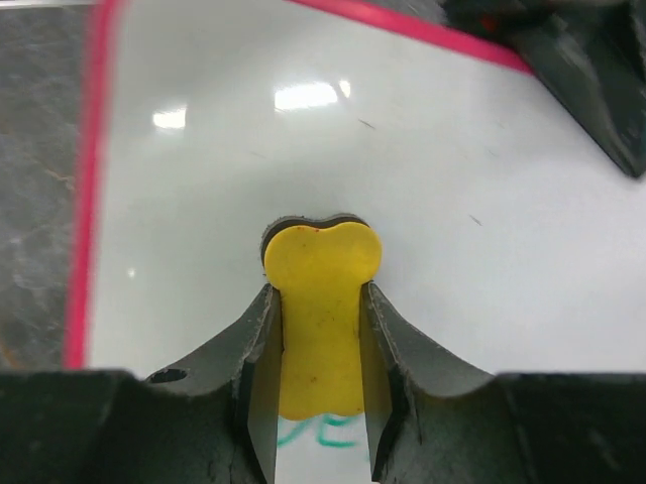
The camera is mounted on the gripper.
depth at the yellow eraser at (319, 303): 0.140 m
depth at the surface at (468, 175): 0.170 m
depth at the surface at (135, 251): 0.144 m
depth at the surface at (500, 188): 0.172 m
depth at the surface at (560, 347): 0.184 m
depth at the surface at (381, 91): 0.155 m
